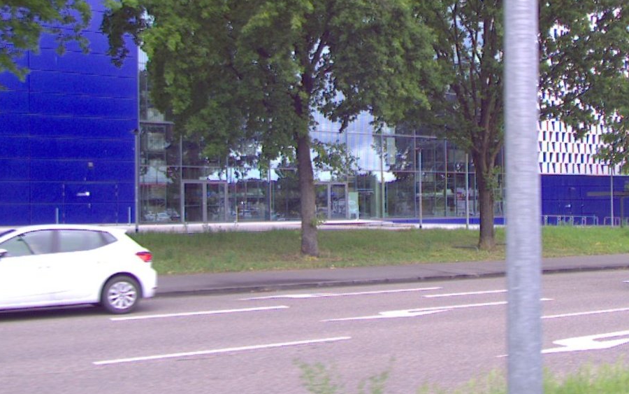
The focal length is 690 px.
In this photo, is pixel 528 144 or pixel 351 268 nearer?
pixel 528 144

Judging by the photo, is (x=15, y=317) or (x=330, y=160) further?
(x=330, y=160)

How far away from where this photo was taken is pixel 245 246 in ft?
72.2

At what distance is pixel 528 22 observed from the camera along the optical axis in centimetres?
364

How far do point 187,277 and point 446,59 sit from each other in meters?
14.9

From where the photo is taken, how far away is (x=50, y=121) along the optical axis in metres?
33.8

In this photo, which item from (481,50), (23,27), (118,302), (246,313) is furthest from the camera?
(481,50)

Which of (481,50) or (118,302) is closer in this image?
(118,302)

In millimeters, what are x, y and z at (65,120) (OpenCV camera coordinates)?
(-12270, -3639, 34111)

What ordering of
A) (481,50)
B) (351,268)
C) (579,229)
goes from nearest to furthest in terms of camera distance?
(351,268) → (481,50) → (579,229)

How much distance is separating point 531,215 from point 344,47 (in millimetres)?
14795

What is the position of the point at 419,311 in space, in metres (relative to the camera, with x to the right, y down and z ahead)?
(1.49, 1.57, 9.73)

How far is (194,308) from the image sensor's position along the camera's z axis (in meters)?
10.7

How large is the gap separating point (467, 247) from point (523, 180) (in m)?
20.2

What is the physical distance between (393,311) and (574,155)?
47.7 m

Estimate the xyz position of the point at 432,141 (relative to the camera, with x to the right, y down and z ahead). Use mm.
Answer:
(9953, -4495, 57395)

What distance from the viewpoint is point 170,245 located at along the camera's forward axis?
11.7 metres

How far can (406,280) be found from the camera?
49.9 ft

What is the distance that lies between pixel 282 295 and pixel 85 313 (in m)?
3.48

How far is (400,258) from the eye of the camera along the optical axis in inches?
800

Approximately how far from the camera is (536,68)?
3.58 m

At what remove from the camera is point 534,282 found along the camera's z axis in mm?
3660

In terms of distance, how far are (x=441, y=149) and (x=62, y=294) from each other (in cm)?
3830
